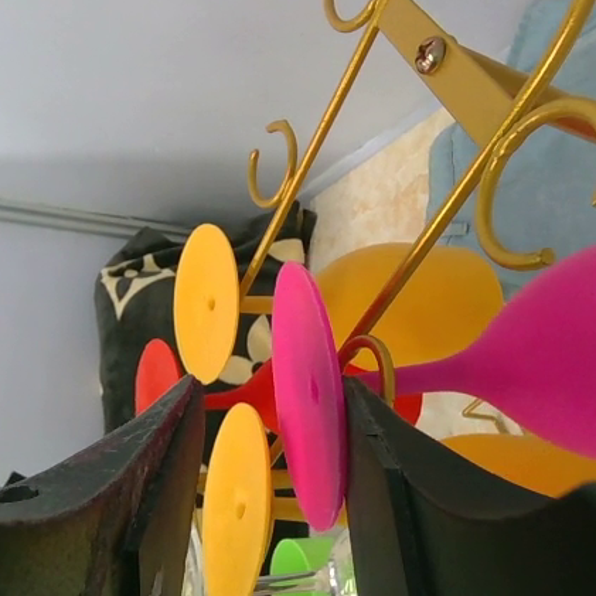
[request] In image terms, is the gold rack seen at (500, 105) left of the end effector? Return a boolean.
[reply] false
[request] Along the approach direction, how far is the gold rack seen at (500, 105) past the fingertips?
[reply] 37 mm more.
